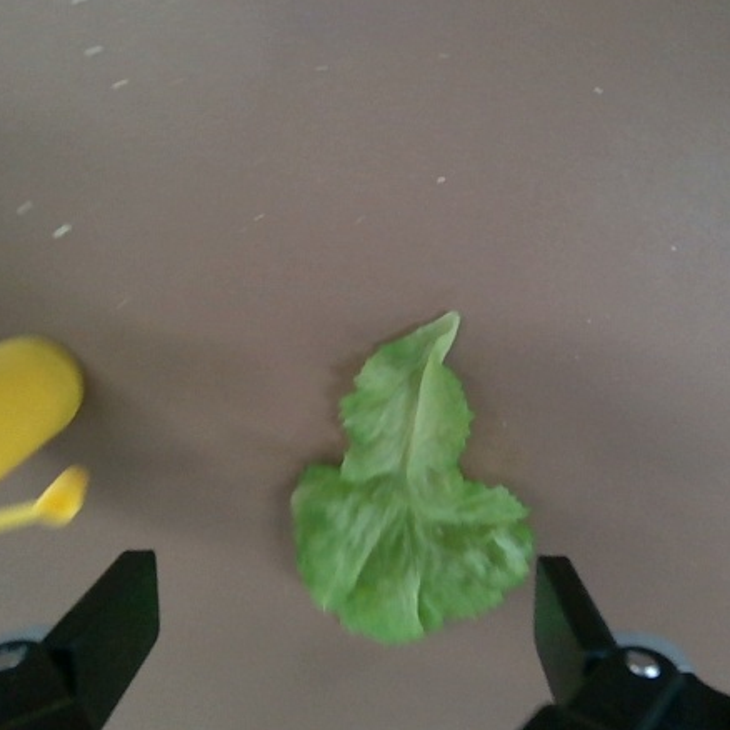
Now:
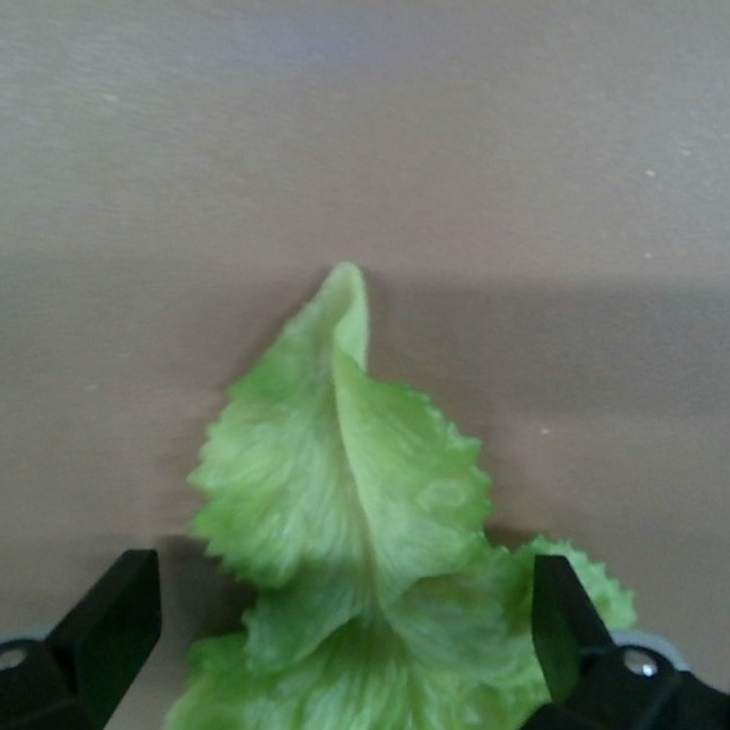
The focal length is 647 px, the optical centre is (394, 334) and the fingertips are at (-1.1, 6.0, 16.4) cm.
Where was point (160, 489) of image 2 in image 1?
[329, 381]
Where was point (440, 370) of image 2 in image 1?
[473, 373]
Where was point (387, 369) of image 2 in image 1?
[452, 364]
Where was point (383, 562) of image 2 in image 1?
[413, 450]
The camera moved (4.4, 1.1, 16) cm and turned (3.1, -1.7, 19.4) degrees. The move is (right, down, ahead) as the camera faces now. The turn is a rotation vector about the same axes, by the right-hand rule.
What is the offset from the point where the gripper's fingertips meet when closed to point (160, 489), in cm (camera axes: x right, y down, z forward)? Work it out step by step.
In image 1: (329, 381)
Lens distortion: small
Corrected for the turn = (329, 381) rotated by (-3.1, 1.7, -19.4) degrees = (373, 431)
Shift in x = 373 - 160 = 213 px
Pixels from centre = 373 - 394 = -21 px
Depth = (focal length * move right - pixels from centre * move ahead) / shift = (647 * 4.4 - (-21) * 16) / 213 = (2846.8 - (-336)) / 213 = 3182.8 / 213 = 14.9 cm
Right of the camera = (x - centre x) * depth / focal length = (160 - 394) * 14.9 / 647 = -5.4 cm
Down from the camera = (y - centre y) * depth / focal length = (489 - 334) * 14.9 / 647 = 3.6 cm
From the fingertips = (right, down, depth) - fingertips = (-5.4, 3.6, 14.9) - (-1.1, 6.0, 16.4) = (-4.3, -2.4, -1.5) cm
Would the fingertips close on that exact spot? no
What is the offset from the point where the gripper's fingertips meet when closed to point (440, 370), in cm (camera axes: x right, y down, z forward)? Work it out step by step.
In image 1: (473, 373)
Lens distortion: small
Corrected for the turn = (473, 373) rotated by (-3.1, 1.7, -19.4) degrees = (507, 376)
Shift in x = 507 - 440 = 67 px
Pixels from centre = 507 - 394 = 113 px
Depth = (focal length * move right - pixels from centre * move ahead) / shift = (647 * 4.4 - 113 * 16) / 67 = (2846.8 - 1808) / 67 = 1038.8 / 67 = 15.5 cm
Right of the camera = (x - centre x) * depth / focal length = (440 - 394) * 15.5 / 647 = 1.1 cm
Down from the camera = (y - centre y) * depth / focal length = (370 - 334) * 15.5 / 647 = 0.9 cm
From the fingertips = (right, down, depth) - fingertips = (1.1, 0.9, 15.5) - (-1.1, 6.0, 16.4) = (2.2, -5.1, -0.9) cm
Would the fingertips close on that exact spot? no
